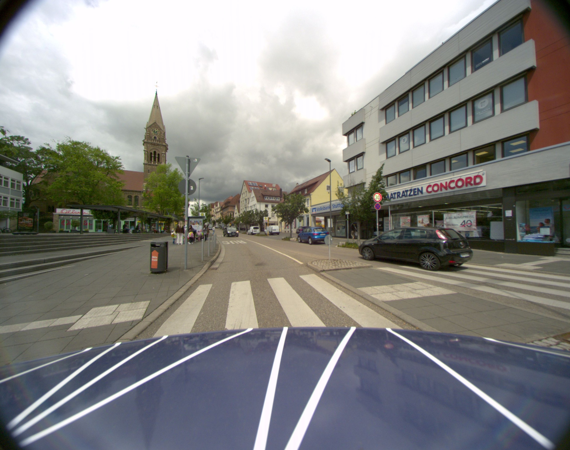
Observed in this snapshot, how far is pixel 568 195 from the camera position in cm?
870

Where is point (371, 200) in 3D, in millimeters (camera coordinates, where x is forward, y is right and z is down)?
(12652, 5402, -1700)

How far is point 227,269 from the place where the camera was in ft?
26.4

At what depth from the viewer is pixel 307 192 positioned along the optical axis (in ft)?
134

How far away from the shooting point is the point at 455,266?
5.94 metres

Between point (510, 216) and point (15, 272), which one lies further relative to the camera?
point (510, 216)

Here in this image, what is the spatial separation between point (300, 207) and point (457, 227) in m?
14.1

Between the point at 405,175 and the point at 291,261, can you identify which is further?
the point at 405,175

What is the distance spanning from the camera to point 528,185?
962cm

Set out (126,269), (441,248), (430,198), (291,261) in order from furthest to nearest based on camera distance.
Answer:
(430,198) > (291,261) > (126,269) > (441,248)

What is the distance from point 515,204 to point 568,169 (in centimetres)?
215

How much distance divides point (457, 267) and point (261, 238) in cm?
2378

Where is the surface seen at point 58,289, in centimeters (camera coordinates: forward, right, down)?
(515, -586, 159)

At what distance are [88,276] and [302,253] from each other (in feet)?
31.6

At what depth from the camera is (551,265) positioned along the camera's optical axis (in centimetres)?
766

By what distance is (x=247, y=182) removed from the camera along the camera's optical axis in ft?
230

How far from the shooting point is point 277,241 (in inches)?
893

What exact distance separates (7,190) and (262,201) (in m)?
47.2

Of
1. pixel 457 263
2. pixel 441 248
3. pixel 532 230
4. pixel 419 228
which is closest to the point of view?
pixel 457 263

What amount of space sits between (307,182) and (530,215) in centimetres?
4191

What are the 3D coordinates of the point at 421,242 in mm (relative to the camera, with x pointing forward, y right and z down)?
(6634, 4490, 490)

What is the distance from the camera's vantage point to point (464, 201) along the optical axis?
1357 centimetres

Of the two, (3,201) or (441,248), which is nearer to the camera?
(441,248)
